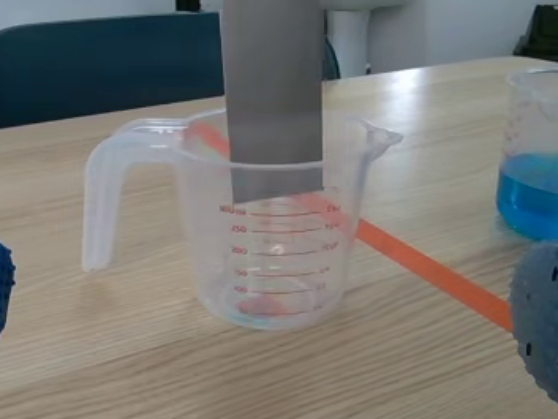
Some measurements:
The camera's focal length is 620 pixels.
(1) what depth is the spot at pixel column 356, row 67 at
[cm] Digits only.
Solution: 208.2
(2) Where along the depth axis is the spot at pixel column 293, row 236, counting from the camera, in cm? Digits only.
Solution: 25.7
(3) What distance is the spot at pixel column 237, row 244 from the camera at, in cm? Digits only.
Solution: 26.2
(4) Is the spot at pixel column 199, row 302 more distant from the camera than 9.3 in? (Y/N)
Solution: Y
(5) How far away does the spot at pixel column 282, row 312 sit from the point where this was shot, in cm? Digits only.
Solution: 28.1
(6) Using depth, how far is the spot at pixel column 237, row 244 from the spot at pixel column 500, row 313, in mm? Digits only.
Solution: 136
